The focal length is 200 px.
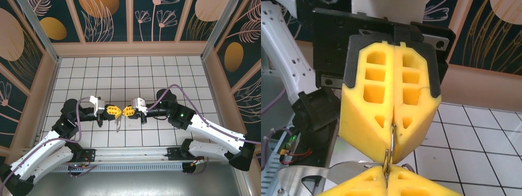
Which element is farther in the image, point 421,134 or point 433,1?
point 433,1

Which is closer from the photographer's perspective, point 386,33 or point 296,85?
point 386,33

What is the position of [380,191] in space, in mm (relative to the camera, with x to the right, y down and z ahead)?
(-4, 32, 68)

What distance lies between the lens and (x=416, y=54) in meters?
0.12

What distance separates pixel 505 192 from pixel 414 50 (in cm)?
48.8

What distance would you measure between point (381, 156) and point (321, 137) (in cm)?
36.8

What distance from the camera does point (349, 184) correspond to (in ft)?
0.24

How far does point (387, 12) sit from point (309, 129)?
308 mm

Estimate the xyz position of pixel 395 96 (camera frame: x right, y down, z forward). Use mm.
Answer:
(2, -1, 100)

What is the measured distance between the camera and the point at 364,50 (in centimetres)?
11.1

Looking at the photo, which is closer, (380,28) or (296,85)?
(380,28)

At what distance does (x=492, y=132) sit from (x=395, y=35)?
0.61m

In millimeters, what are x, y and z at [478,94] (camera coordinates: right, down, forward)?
(328, -12, 782)

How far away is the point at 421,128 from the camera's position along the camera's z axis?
0.325 ft

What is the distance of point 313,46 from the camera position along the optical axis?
0.444 feet

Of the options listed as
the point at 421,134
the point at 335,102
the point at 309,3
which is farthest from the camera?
the point at 335,102

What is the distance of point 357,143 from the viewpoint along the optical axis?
0.10m

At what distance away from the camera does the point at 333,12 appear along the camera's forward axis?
5.00 inches

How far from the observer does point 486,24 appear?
0.64 meters

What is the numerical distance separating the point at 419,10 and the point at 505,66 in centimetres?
69.7

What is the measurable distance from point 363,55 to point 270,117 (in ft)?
1.66

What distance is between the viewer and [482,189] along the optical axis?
0.46 m

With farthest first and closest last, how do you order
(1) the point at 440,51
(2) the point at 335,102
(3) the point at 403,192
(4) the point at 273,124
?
(4) the point at 273,124 → (2) the point at 335,102 → (1) the point at 440,51 → (3) the point at 403,192
